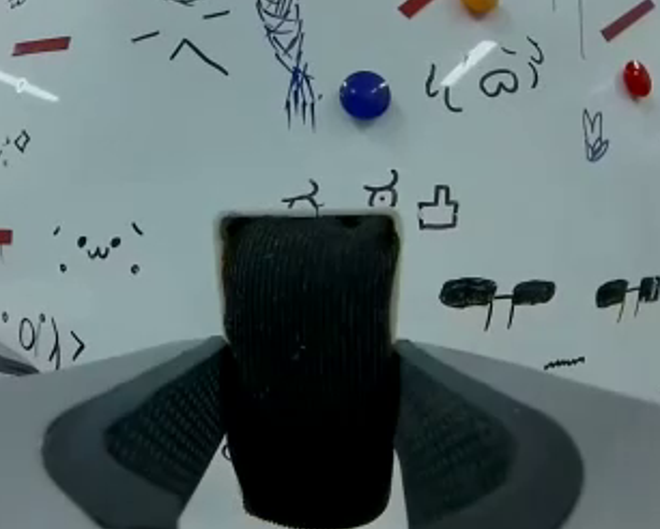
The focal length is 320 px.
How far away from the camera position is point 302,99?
0.562ft

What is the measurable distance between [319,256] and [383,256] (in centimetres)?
1.7

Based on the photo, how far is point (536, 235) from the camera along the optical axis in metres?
0.191

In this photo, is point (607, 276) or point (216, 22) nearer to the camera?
point (216, 22)

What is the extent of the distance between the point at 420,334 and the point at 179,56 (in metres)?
0.228

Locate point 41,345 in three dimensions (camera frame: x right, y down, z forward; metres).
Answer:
(-0.202, 0.070, 0.189)

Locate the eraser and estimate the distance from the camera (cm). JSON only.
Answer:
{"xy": [308, 358], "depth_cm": 8.9}

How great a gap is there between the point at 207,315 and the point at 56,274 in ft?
0.367

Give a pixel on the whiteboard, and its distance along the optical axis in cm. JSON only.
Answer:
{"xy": [564, 213], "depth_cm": 19.0}

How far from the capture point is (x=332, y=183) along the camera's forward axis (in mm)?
180

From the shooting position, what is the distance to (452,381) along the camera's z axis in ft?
0.239

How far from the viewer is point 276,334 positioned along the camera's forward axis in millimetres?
91

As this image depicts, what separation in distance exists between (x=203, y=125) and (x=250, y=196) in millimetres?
53

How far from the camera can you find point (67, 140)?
0.168 metres

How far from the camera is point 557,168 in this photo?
185mm

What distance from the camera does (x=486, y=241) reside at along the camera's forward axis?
0.190m

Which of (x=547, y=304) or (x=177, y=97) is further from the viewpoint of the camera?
(x=547, y=304)

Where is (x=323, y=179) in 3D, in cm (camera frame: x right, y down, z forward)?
(-0.3, -4.8, 17.9)
